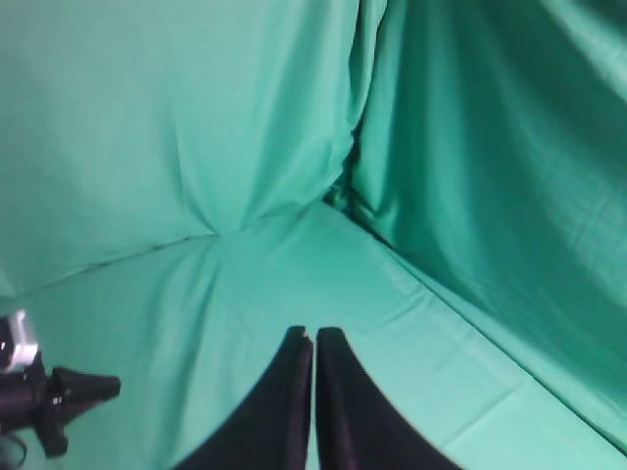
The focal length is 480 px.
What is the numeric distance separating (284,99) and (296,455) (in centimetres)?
85.4

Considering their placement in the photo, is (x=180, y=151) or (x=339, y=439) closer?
(x=339, y=439)

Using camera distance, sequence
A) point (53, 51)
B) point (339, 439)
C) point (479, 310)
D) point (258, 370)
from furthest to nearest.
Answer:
point (479, 310)
point (258, 370)
point (53, 51)
point (339, 439)

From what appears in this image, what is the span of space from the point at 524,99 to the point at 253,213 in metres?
0.577

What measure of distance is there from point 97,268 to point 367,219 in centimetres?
56.3

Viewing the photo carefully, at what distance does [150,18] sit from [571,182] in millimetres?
642

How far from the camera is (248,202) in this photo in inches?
39.84

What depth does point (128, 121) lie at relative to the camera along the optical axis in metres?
0.757

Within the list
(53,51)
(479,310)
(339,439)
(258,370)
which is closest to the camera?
(339,439)

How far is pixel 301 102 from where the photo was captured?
34.94 inches

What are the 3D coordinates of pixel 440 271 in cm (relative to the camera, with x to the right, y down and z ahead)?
(24.8, 10.9, 95.9)

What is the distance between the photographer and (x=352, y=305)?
0.908m

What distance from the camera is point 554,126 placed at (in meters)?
0.693

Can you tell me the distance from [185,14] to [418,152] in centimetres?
46.6

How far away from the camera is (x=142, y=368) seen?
0.764 m

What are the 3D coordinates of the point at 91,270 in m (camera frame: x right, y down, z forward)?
(-0.432, 0.103, 0.933)

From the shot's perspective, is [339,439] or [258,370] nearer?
[339,439]

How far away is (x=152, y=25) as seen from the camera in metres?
0.681

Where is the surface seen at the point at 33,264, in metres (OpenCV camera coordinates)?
(-0.492, 0.083, 0.846)

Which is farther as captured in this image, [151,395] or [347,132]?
[347,132]

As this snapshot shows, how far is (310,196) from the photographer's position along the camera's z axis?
1078mm

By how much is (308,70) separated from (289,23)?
0.090 m

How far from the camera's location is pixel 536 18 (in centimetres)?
66.4
